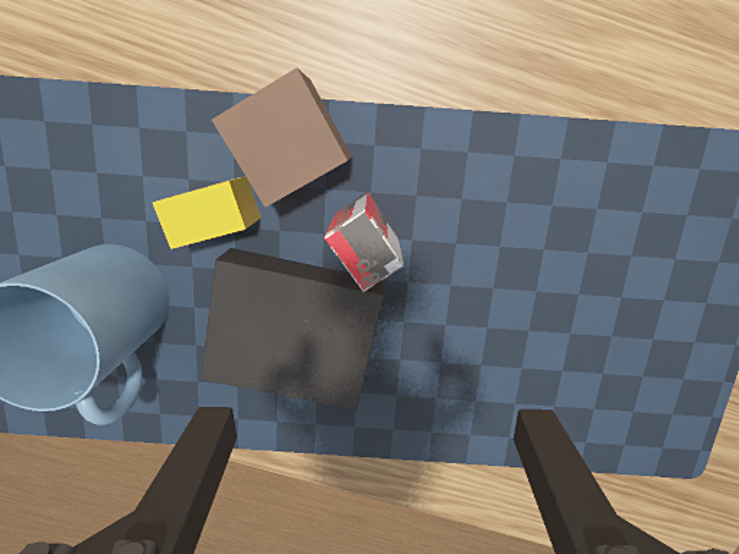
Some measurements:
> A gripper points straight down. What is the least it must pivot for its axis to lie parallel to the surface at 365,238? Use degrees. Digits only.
90
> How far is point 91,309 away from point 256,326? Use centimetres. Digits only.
9
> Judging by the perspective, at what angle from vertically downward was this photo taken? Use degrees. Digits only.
17
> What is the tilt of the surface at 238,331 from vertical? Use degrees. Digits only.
90
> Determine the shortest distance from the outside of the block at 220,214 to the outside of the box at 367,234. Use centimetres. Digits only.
5
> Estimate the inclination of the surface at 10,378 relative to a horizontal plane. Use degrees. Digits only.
90
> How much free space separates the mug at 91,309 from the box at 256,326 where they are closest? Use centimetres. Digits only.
4
